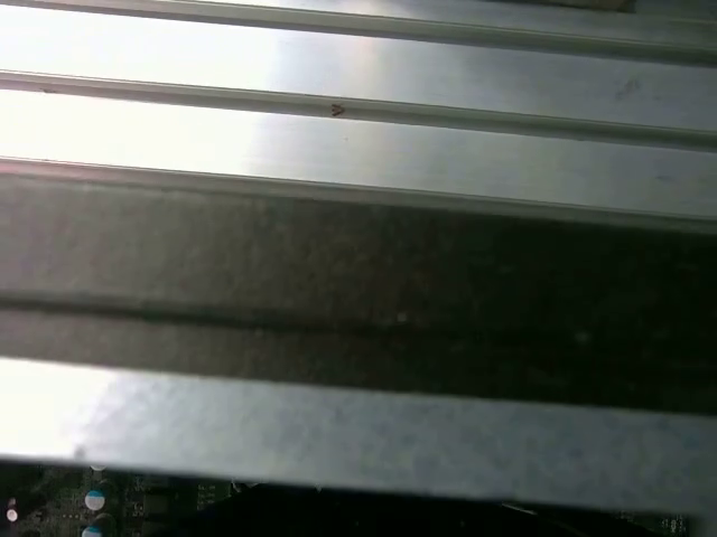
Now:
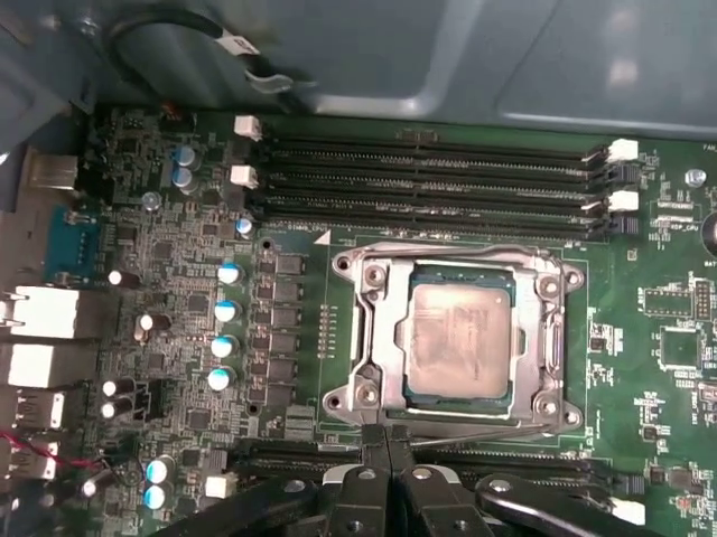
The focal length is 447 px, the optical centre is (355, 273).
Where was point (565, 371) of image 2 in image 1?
out of view
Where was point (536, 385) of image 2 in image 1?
out of view
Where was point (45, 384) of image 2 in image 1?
out of view
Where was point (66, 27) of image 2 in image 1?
out of view
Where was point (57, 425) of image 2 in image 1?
out of view
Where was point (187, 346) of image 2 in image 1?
[62, 524]
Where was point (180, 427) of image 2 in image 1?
out of view
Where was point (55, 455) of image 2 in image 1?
out of view
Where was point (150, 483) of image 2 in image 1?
out of view
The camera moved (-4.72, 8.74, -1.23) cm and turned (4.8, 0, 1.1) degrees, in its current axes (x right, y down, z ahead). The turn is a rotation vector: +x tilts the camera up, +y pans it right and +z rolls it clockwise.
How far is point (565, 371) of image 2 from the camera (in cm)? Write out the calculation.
In image 1: out of view, so can't triangulate
Estimated depth ~ 17.8 cm
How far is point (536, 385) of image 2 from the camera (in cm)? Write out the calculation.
In image 1: out of view, so can't triangulate
Estimated depth ~ 17.1 cm
